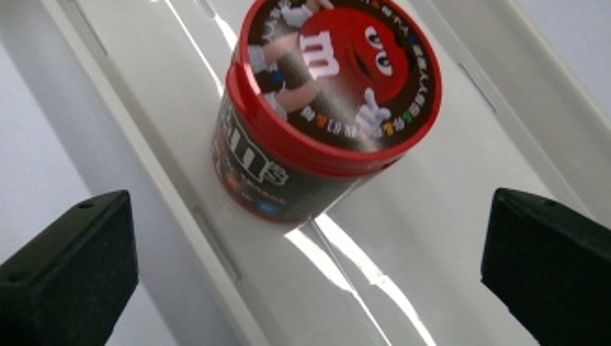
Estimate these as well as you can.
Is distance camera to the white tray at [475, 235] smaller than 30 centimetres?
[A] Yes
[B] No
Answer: [A] Yes
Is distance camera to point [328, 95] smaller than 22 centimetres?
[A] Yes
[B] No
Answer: [A] Yes
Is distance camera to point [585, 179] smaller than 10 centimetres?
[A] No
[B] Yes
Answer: [A] No
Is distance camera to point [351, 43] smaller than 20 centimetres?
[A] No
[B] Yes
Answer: [B] Yes
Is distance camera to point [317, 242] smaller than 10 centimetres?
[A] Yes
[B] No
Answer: [B] No
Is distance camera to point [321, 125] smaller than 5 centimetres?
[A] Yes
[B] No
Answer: [B] No
